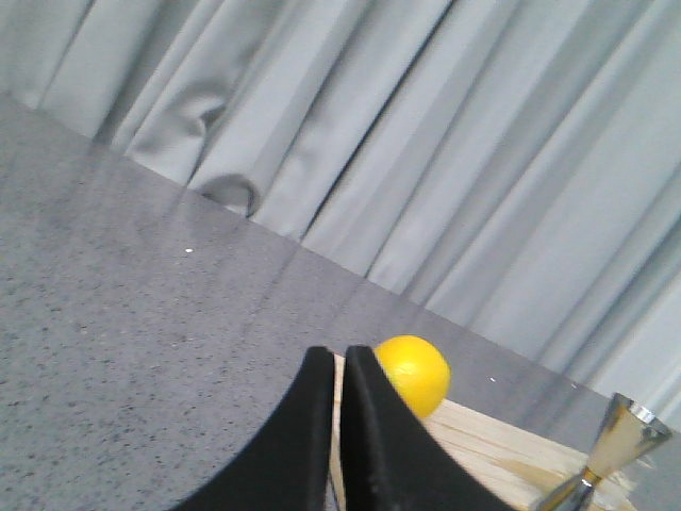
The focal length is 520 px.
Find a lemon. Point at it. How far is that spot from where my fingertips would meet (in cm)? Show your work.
Where the fingertips would meet: at (339, 383), depth: about 11.6 cm
Lemon: at (417, 369), depth: about 39.5 cm
Forward = object depth - fingertip depth = 39.5 - 11.6 = 27.9 cm
Right of the fingertips: about 5.8 cm
Down from the fingertips: about 6.9 cm
Total distance = sqrt(forward^2 + right^2 + down^2) = sqrt(27.9^2 + 5.8^2 + 6.9^2) = 29.3 cm
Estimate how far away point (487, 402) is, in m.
0.636
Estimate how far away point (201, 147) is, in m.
0.723
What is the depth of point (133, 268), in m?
0.447
